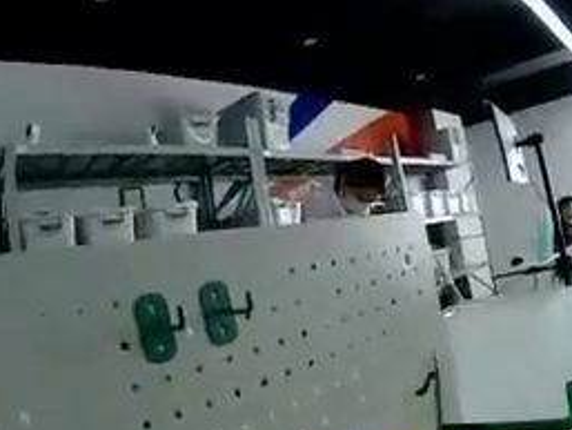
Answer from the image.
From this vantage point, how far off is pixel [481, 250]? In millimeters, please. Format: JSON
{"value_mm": 4872}
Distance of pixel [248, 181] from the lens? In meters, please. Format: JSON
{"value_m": 3.557}
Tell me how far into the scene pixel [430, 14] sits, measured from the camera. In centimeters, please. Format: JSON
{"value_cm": 347.9}
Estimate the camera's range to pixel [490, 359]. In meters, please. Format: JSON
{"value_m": 1.059}
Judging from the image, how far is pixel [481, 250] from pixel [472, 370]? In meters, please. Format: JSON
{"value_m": 4.226}
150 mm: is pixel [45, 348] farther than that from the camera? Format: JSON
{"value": true}
